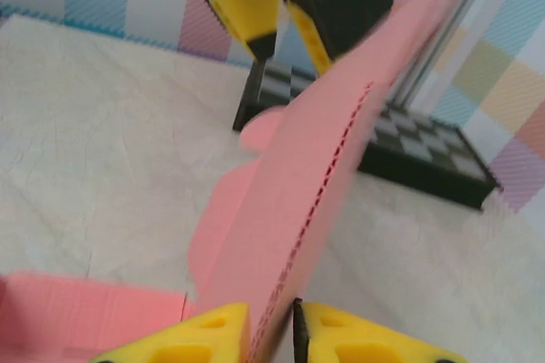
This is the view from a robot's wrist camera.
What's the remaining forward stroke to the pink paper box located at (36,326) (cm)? 7.9 centimetres in the pointing direction.
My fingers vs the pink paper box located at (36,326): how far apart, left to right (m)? Just about 0.129 metres left.
